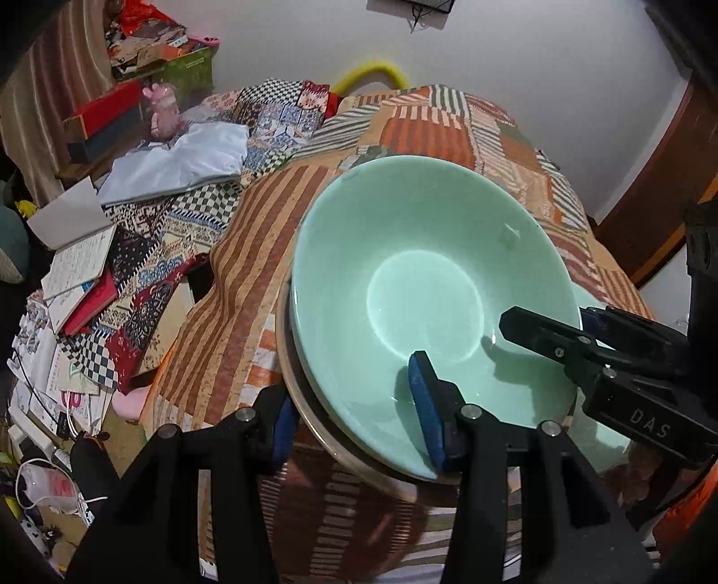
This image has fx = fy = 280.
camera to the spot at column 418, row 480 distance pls 7 cm
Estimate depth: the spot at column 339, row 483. 13 cm
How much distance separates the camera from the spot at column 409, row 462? 7 cm
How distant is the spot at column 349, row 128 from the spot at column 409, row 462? 53 cm
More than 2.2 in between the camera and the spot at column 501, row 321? yes
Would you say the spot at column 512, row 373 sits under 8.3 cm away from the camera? no
